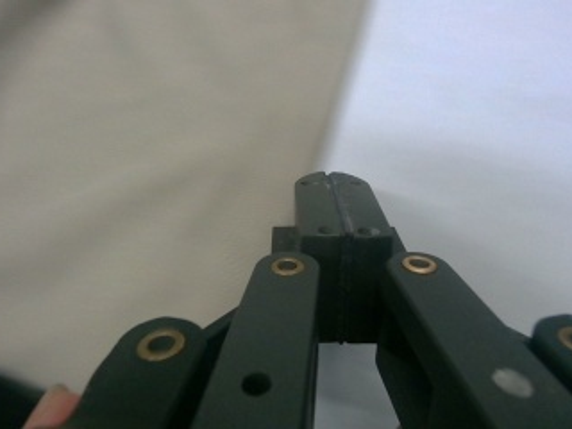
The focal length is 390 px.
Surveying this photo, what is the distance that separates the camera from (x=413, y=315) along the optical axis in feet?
0.201

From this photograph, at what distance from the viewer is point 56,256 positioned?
12.5cm

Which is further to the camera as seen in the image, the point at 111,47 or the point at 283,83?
the point at 111,47

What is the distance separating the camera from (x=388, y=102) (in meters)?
0.137

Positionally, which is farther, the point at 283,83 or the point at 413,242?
the point at 283,83

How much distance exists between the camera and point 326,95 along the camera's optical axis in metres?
0.142

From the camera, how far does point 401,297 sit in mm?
66

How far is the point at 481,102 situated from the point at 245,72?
0.089 meters

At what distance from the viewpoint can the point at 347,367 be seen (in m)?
0.089

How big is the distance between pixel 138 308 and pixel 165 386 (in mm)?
69

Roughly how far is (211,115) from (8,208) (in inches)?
3.03

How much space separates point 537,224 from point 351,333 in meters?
0.066

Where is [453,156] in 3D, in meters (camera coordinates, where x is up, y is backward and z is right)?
(0.019, -0.122, 0.053)

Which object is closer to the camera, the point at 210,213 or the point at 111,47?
the point at 210,213

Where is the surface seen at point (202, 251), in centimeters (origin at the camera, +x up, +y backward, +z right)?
(-1.1, -12.0, -2.5)

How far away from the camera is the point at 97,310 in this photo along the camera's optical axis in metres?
0.115

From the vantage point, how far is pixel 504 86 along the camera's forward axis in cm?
13.4

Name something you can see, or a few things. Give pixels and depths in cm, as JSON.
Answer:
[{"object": "trousers", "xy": [104, 134], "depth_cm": 14.8}]
